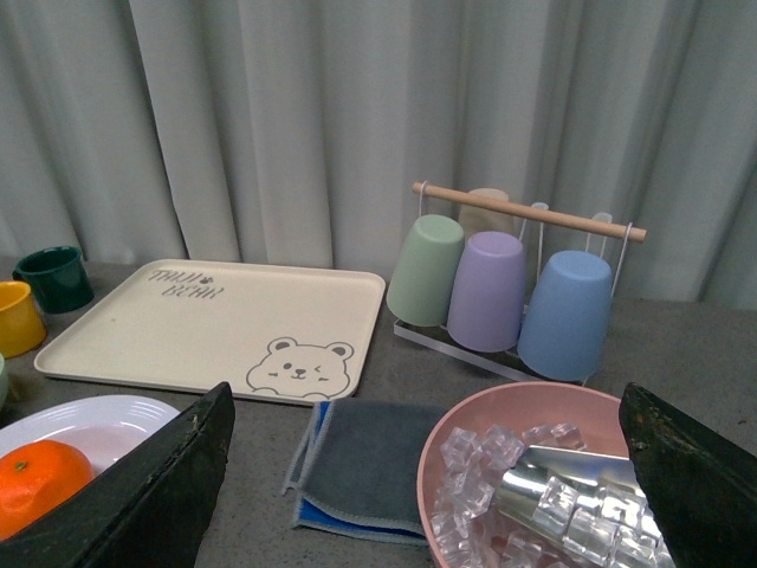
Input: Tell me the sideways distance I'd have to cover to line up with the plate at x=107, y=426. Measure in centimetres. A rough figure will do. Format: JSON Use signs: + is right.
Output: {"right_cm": -27}
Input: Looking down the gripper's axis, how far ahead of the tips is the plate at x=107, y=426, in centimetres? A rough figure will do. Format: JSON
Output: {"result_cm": 24}
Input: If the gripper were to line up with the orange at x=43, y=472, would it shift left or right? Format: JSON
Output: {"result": "left"}
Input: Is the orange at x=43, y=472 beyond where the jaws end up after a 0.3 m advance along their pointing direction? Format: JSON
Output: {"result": false}
